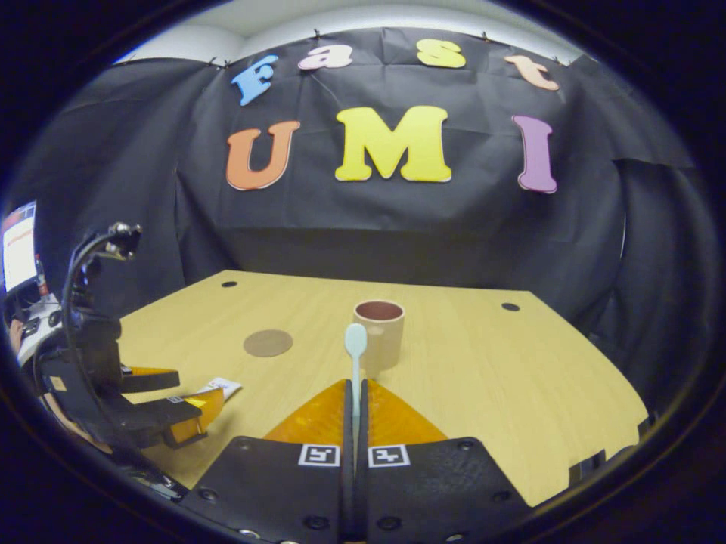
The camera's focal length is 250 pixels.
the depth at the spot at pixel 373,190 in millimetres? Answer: 688
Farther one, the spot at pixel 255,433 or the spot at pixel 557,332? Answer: spot at pixel 557,332
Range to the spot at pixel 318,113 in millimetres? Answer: 670
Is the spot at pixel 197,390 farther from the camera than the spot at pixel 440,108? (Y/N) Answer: N.
